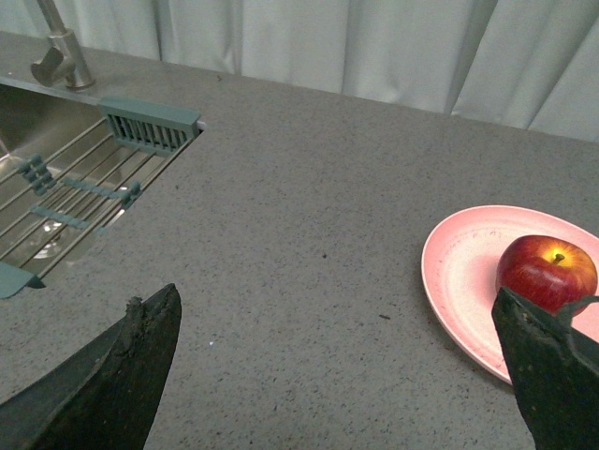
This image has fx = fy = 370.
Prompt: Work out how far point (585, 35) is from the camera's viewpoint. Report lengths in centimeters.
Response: Approx. 52.0 cm

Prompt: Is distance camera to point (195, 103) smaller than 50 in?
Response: Yes

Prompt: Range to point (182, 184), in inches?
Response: Approx. 20.3 in

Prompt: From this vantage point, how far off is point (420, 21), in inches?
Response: Approx. 22.8 in

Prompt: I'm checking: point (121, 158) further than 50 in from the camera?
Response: No

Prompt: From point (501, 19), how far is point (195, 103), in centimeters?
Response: Approx. 50.4 cm

